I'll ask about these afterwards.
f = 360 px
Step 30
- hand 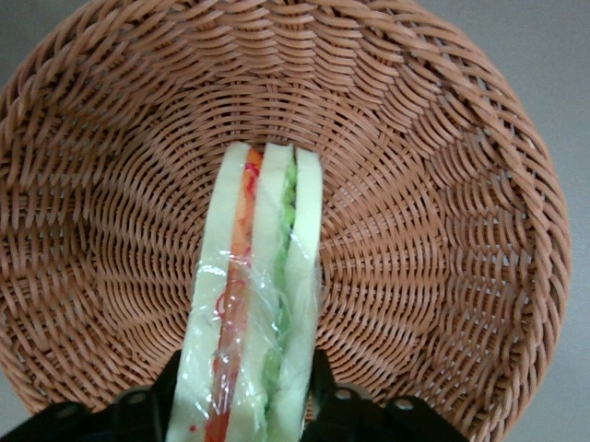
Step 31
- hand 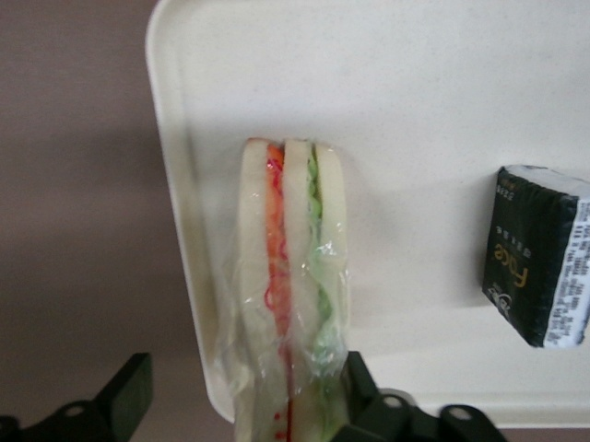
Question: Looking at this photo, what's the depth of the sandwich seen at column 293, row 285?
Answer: 14.2 cm

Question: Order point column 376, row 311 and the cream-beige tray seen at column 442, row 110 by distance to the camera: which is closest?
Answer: the cream-beige tray seen at column 442, row 110

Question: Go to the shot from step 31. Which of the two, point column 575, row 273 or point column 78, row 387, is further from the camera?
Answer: point column 78, row 387

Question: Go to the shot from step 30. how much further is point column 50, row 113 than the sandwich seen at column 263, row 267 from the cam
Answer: 2.4 cm

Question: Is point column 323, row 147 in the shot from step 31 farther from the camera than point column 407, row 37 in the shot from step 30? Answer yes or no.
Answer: yes

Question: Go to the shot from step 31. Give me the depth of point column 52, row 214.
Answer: 21.3 cm

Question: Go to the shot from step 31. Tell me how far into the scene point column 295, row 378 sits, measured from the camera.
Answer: 13.6 cm

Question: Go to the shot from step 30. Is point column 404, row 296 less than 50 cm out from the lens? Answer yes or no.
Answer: yes

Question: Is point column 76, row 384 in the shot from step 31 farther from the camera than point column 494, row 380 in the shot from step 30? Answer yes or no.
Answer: yes

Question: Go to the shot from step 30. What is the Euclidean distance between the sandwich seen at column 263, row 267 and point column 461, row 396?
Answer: 13.7 cm

